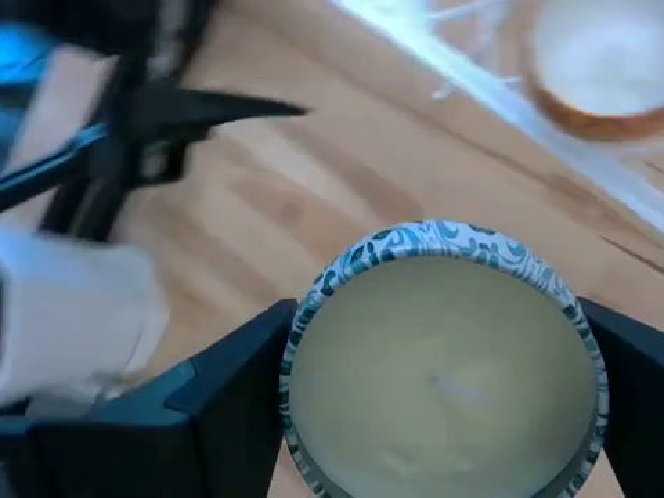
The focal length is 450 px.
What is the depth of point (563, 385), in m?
0.083
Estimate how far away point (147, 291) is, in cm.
42.2
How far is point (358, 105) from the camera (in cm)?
36.8
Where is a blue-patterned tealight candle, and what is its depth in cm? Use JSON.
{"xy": [443, 386], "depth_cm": 8.5}
